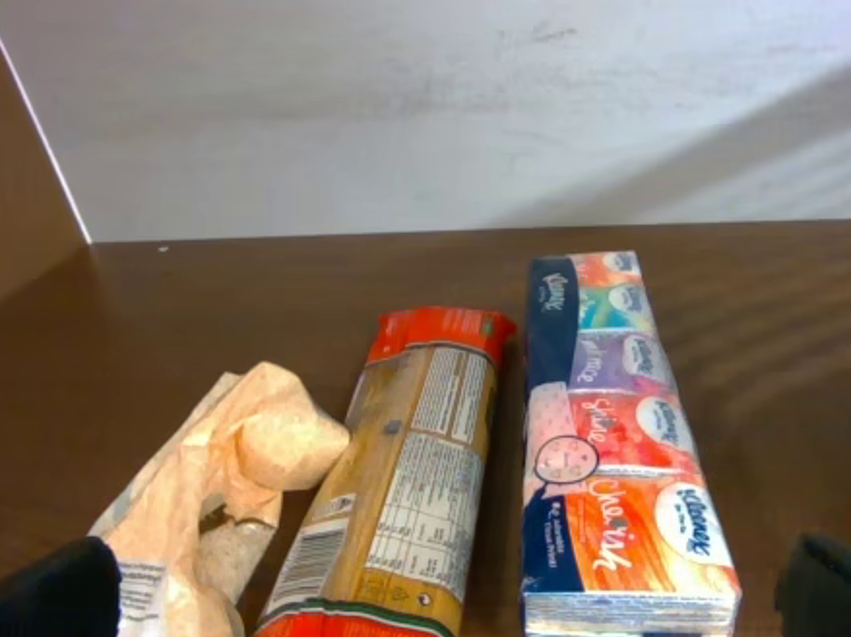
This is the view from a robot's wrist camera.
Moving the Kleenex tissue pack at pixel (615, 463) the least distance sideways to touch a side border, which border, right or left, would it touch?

right

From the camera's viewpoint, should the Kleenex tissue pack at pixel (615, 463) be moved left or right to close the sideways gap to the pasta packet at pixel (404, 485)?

left

